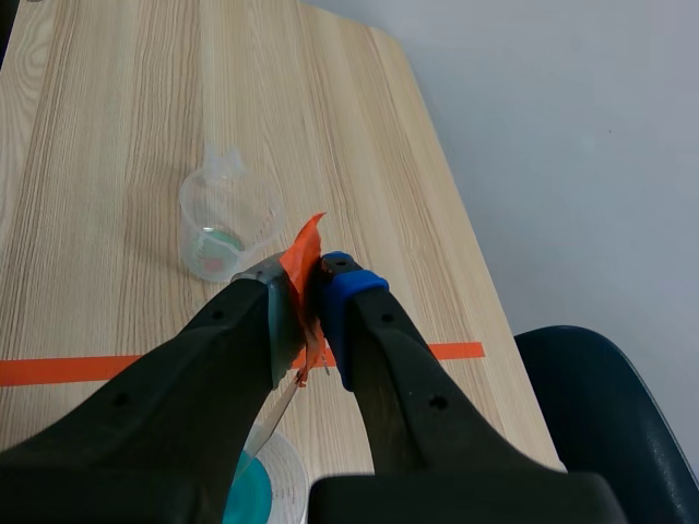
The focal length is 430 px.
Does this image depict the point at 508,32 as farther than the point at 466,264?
Yes

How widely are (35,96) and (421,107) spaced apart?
22.49 inches

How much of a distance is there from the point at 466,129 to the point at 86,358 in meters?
0.841

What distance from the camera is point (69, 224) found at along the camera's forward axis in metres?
0.395

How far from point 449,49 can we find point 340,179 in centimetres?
45.3

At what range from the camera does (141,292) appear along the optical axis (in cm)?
39.3

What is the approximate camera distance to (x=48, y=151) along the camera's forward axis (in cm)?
42.2

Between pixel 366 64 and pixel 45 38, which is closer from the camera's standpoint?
pixel 45 38

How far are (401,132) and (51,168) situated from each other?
1.604 ft

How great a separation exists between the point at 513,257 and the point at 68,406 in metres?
1.041

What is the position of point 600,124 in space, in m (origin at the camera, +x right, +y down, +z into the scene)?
(0.479, -0.264, 0.830)

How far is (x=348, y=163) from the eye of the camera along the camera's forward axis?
61.1 centimetres

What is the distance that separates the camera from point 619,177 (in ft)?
2.896

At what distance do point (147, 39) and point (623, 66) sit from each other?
775 mm

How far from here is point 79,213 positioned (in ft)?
1.328

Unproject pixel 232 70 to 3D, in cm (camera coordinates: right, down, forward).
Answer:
(-17.5, -26.7, 60.0)

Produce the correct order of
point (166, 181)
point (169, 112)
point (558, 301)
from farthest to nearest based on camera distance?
point (558, 301) > point (169, 112) > point (166, 181)

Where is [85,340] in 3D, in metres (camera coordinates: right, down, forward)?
(-0.226, 0.067, 0.353)

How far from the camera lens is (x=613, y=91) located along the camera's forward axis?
782 millimetres

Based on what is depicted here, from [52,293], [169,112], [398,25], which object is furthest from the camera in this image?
[398,25]

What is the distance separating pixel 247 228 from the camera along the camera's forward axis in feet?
1.573

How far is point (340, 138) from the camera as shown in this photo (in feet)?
2.067

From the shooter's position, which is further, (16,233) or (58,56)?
(58,56)
